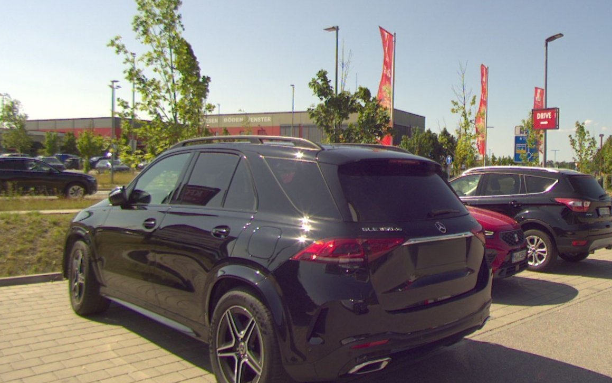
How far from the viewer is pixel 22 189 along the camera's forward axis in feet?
70.7

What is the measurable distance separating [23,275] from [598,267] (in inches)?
352

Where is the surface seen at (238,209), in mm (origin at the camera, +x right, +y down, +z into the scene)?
(-471, 122, 3865)

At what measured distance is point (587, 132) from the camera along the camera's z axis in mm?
30341

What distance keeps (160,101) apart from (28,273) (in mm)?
6105

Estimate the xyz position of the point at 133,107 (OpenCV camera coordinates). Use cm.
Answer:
(-404, -194, 1309)

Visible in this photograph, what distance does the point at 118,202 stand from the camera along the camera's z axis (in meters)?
5.14

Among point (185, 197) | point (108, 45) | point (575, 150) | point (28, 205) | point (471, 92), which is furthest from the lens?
point (575, 150)

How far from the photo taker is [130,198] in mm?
5141

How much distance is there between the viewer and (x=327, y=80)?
52.2 ft

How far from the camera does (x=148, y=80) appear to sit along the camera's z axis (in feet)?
40.5

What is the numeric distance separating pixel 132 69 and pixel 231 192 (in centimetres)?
954

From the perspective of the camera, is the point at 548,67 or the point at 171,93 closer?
the point at 171,93

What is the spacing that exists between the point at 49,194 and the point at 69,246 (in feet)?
47.6

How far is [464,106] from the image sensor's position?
20629 millimetres

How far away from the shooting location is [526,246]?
272 inches

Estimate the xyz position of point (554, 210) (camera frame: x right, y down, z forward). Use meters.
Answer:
(4.01, 0.30, 8.02)

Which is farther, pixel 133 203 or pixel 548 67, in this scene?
pixel 548 67

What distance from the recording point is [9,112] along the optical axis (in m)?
36.9

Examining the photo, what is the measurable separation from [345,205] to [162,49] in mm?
10730

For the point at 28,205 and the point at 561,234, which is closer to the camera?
the point at 561,234

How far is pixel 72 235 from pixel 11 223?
29.9 ft

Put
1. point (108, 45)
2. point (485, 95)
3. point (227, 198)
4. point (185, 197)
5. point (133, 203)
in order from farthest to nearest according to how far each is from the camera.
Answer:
point (485, 95), point (108, 45), point (133, 203), point (185, 197), point (227, 198)
